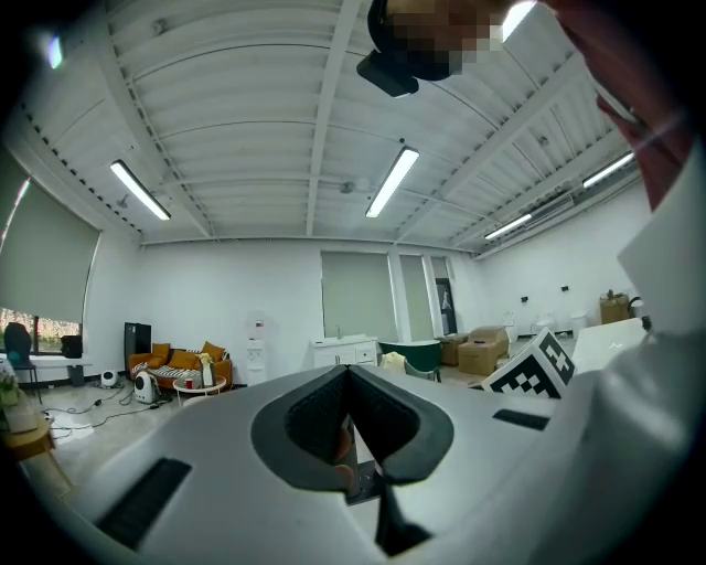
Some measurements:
Query: Find the distance between pixel (322, 247) and the camera. I need it in m. Digits only.
Result: 3.24
Query: Estimate the distance that separates pixel (312, 317) and pixel (248, 168). I need it in m. Digits only.
Result: 2.42
Query: Distance of pixel (312, 317) from the lens (m)? Digits only.
Result: 2.86
Query: What's the distance to pixel (331, 286) from the camera position (m)? Digits only.
Result: 3.17
Query: Pixel (322, 247) to pixel (429, 184), how far (m)? Digits only.
Result: 2.19
Query: Pixel (416, 214) to pixel (331, 286), how far (m)? Digits only.
Result: 2.09
Query: depth of pixel (246, 264)
I need it in m. Digits only.
Result: 2.72
